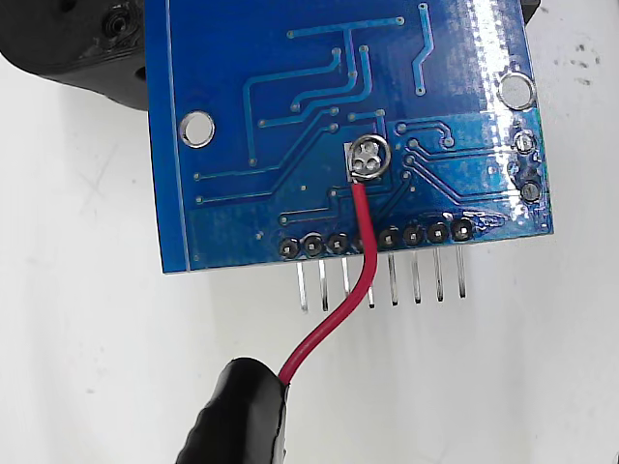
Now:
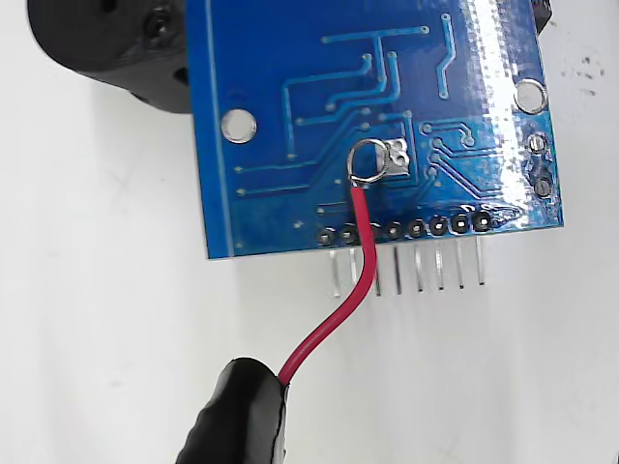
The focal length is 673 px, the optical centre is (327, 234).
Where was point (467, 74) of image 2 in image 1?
[446, 69]
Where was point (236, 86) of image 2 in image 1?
[194, 87]
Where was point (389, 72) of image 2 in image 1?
[360, 68]
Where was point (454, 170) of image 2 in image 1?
[431, 174]
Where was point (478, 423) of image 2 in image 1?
[467, 434]
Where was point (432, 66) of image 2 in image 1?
[408, 60]
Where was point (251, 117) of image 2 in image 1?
[210, 119]
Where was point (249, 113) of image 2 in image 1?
[208, 115]
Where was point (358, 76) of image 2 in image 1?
[326, 73]
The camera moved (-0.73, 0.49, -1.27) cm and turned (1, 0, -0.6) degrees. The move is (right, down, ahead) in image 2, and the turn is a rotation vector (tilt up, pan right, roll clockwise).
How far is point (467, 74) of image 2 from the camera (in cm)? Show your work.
Match in image 1: (446, 69)
Lens distortion: too large to triangulate
Estimated depth ≈ 15.1 cm
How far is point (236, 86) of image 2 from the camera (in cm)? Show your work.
Match in image 1: (194, 87)
Lens distortion: too large to triangulate
Estimated depth ≈ 15.7 cm
